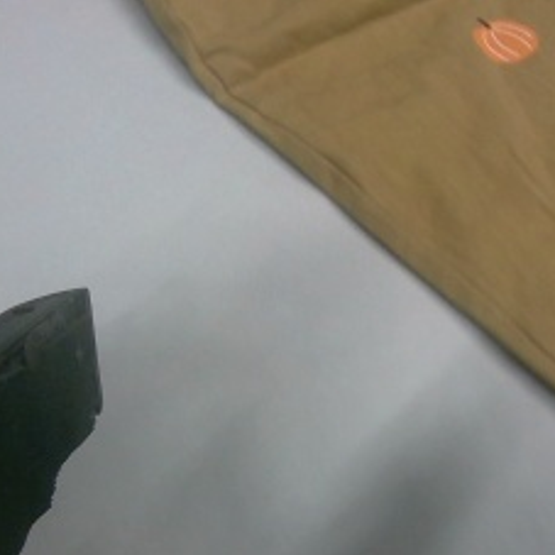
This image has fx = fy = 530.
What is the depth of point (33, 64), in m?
0.176
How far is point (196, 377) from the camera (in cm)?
12.9
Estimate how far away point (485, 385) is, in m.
0.133
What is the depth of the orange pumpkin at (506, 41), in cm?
19.9
